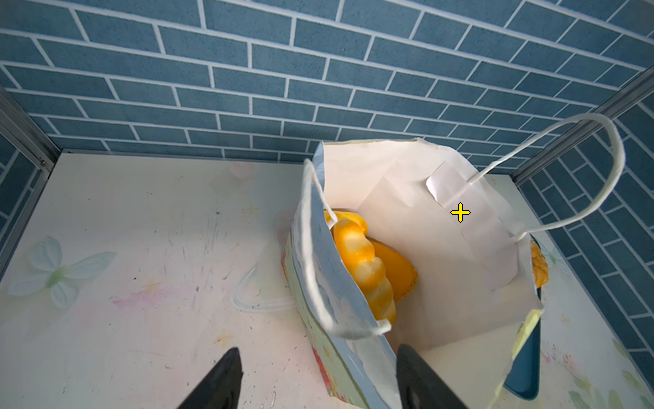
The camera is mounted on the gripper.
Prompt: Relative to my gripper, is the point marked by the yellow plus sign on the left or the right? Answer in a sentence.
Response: Horizontally, the point marked by the yellow plus sign is offset from the gripper to the right.

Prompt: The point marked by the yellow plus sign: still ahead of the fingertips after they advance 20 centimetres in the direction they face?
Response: no

